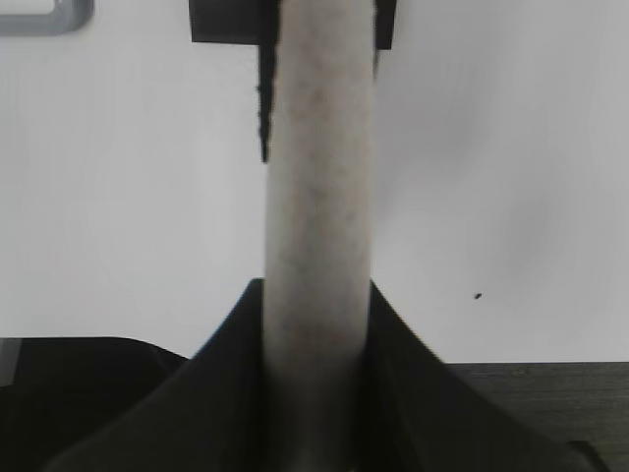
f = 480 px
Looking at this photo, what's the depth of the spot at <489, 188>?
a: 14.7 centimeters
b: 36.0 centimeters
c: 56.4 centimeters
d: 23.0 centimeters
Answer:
d: 23.0 centimeters
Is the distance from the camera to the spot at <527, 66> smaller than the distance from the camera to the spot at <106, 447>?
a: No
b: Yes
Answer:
a: No
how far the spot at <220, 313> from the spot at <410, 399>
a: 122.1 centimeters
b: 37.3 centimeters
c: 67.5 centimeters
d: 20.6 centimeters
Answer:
d: 20.6 centimeters
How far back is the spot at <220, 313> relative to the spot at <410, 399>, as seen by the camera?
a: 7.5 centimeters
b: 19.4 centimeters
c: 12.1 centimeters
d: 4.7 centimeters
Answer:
b: 19.4 centimeters
